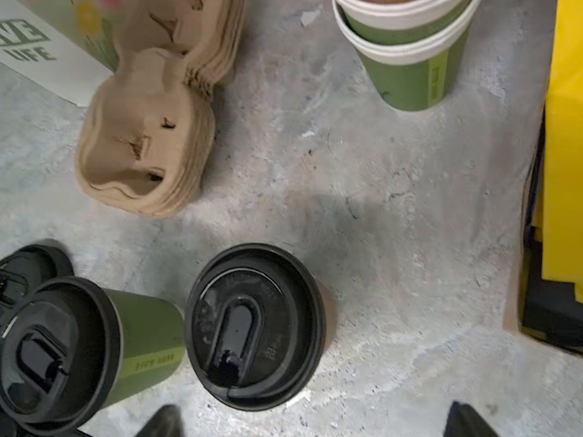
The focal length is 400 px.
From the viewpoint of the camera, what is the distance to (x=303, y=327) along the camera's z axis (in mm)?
218

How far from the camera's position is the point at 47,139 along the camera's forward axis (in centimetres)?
46.4

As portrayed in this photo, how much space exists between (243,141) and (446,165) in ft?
0.596

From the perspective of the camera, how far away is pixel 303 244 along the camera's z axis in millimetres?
334

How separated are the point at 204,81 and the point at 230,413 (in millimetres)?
260

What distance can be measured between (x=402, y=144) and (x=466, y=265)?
0.102 metres

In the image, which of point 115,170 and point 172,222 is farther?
point 172,222

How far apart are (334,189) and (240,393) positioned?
172 millimetres

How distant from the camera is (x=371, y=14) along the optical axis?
19.1 cm

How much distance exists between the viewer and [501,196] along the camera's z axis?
0.286 meters

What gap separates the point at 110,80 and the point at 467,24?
0.281 meters

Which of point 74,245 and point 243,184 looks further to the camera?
point 74,245

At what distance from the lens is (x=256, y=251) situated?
24.4 cm

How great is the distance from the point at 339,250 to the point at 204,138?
0.138 m

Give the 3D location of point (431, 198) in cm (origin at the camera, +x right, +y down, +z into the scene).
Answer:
(11.0, -1.5, 30.3)

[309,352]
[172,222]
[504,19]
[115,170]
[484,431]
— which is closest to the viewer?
[484,431]

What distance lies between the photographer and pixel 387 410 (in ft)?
0.946

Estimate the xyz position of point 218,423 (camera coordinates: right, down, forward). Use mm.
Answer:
(-58, 155, 332)

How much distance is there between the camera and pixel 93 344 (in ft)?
0.820

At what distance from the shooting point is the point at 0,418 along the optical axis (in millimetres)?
398

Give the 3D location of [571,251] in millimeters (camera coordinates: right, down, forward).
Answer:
(167, 18, 229)

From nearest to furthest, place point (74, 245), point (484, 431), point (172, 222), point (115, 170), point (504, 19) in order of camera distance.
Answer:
point (484, 431), point (504, 19), point (115, 170), point (172, 222), point (74, 245)

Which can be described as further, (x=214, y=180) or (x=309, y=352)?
(x=214, y=180)
